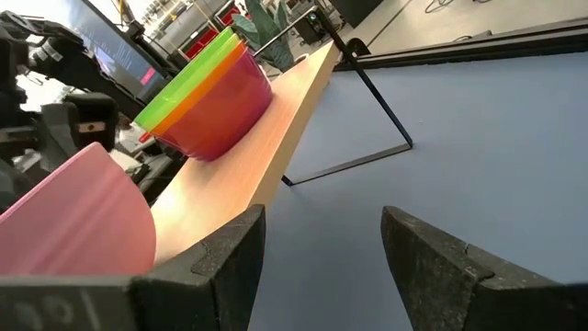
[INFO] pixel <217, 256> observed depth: 7 centimetres
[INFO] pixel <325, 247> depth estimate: 31 centimetres
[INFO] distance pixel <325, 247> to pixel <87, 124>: 26 centimetres
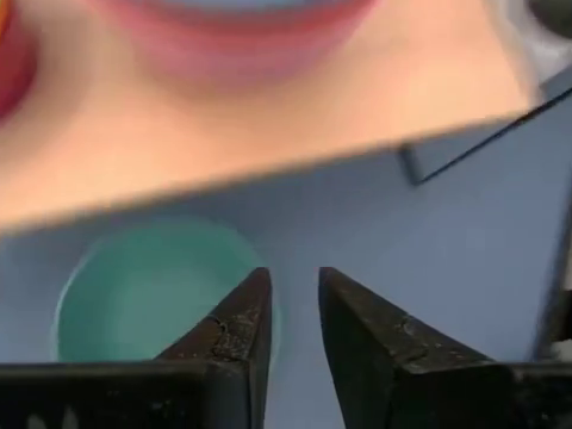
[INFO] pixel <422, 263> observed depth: 39 centimetres
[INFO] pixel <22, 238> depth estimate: 32 centimetres
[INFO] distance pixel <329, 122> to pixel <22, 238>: 29 centimetres
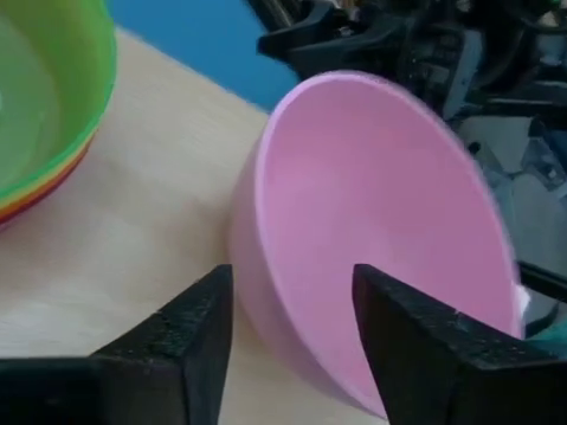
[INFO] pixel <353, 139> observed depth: 21 centimetres
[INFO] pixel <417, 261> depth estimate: 22 centimetres
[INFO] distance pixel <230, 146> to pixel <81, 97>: 9 centimetres
